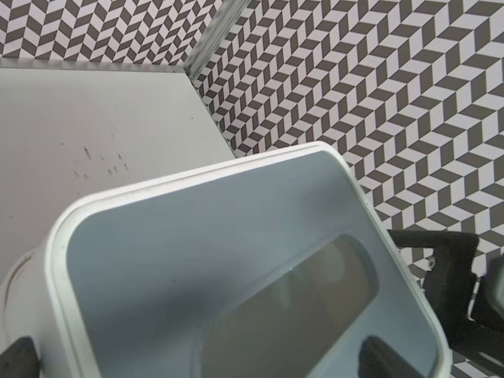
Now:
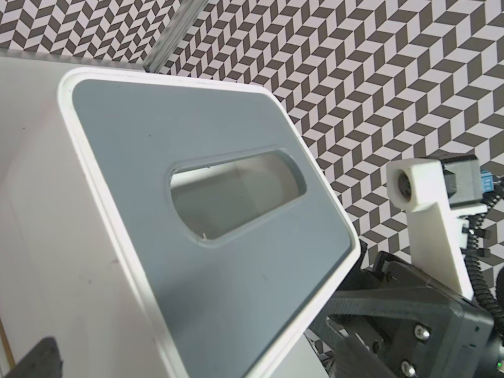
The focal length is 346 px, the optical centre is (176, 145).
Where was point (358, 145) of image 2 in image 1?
[422, 158]
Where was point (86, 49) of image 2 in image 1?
[125, 55]
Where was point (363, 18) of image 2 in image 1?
[433, 12]
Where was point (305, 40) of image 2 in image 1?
[362, 38]
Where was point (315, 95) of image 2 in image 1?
[372, 100]
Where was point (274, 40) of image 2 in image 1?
[326, 38]
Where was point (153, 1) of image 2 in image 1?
[193, 1]
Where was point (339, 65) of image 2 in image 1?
[403, 66]
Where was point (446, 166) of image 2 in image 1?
moved
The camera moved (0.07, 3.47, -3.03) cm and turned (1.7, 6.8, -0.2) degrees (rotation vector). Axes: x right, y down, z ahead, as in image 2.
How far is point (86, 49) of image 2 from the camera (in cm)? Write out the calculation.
Match in image 1: (125, 55)
Lens distortion: small, but non-square pixels can throw off triangulation
Depth by eye ≈ 71.3 cm
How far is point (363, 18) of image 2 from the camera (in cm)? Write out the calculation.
Match in image 1: (433, 12)
Lens distortion: small, but non-square pixels can throw off triangulation
Depth by eye ≈ 58.3 cm
